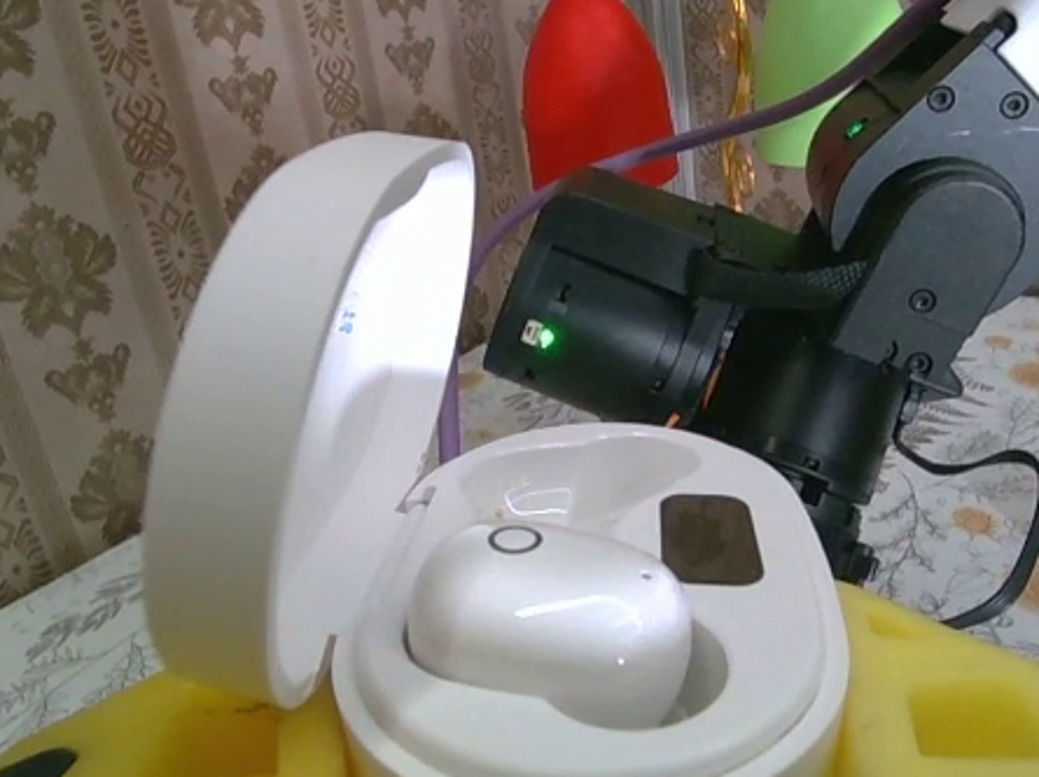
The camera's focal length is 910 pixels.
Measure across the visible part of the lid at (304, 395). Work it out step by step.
True size ≈ 4.1 cm
Edges: (216, 684), (384, 133)
Apparent size = √((384 − 216)² + (684 − 133)²) = 576 px
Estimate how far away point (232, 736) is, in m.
0.066
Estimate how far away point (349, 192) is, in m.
0.061
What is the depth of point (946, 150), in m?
0.227
